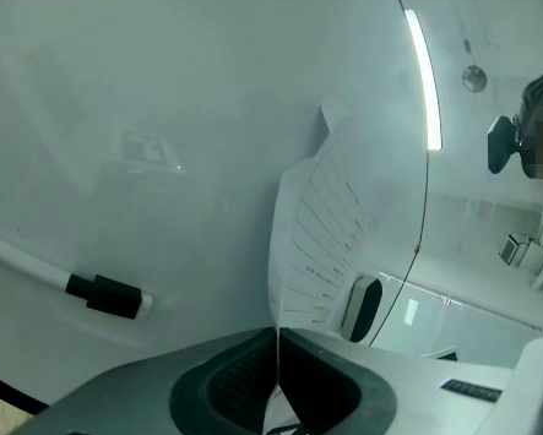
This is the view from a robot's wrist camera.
- Looking at this photo, is the black cap at (113,297) or the spot at (189,289) farther from where the picture was taken?
= spot at (189,289)
- the depth at the spot at (188,276) (centimetres)? Digits only.
= 10.4
- Estimate the camera's range to the spot at (318,137). Use centimetres. Digits only.
= 15.6
- What's the additional depth of the spot at (224,289) compared with the spot at (128,143) (centimetres)? Digits only.
= 4.6
- distance from camera to the spot at (151,159) (centimetres)? Digits only.
= 8.5
- Estimate the camera's range to the spot at (147,287). Use centimetres. Digits only.
= 8.9
